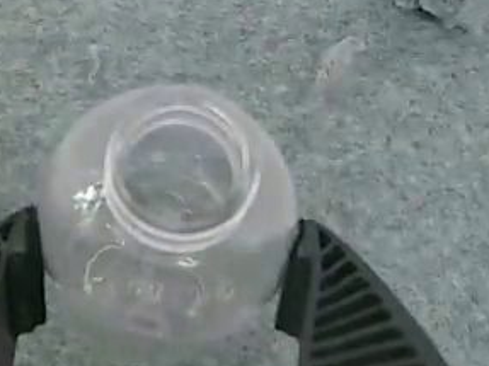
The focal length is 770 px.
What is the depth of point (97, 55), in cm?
42.5
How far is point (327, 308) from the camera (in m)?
0.106
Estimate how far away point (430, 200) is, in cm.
39.3
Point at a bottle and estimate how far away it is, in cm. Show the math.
Position in the image: (167, 189)
Opposite edges: (43, 236), (295, 207)
Size in the image = sqrt((295 - 43)^2 + (236 - 207)^2) = 254 px
Actual size: about 4.1 cm
Depth = focal length * actual size / size in the image = 770 * 4.1 / 254 = 12.4 cm
